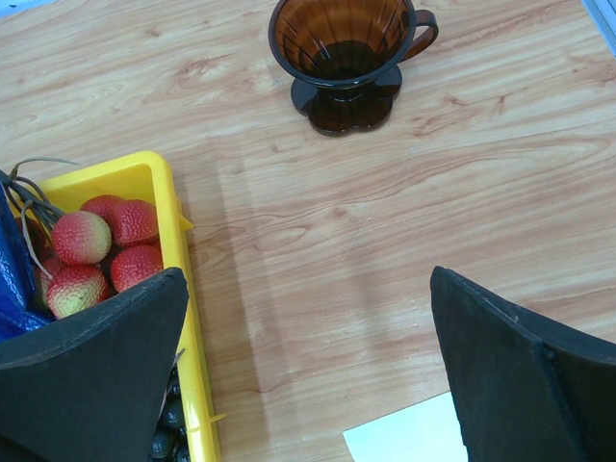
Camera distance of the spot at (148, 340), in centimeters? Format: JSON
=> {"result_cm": 11.5}
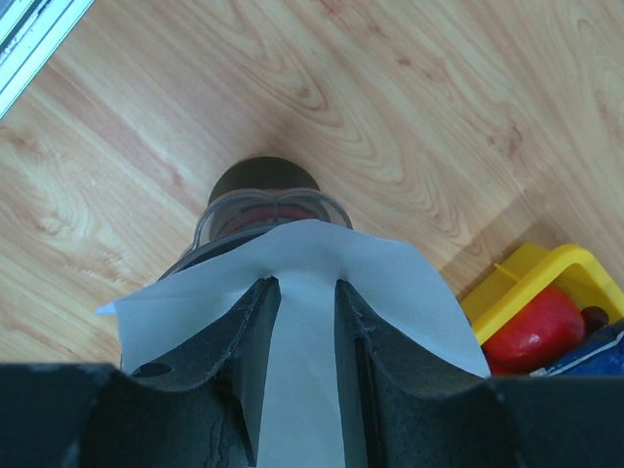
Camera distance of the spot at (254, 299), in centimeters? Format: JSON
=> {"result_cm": 11.8}
